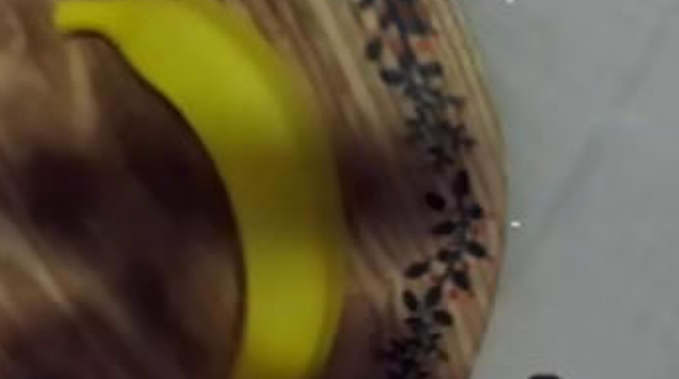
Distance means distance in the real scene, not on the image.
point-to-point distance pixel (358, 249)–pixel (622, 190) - 10.1 centimeters
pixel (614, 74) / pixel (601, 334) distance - 9.7 centimeters
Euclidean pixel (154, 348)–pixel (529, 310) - 13.8 centimeters
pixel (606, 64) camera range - 26.2 centimeters
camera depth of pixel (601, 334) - 27.6 centimeters
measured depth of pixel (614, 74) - 26.3 centimeters
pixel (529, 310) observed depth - 27.4 centimeters
